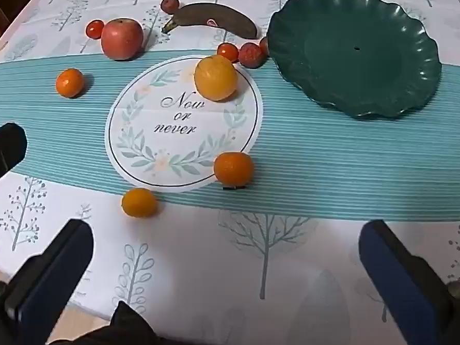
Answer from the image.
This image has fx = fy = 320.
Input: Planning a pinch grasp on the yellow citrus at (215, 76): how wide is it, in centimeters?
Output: About 5.1 centimeters, judging by the image.
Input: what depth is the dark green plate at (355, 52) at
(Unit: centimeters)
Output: Roughly 39.1 centimeters.
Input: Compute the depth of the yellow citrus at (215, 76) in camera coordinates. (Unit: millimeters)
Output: It's 356 millimeters away.
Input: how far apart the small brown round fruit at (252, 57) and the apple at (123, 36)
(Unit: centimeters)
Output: Best guess: 18.9 centimeters.
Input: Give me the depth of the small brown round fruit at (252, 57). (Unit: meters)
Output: I'd estimate 0.396 meters.
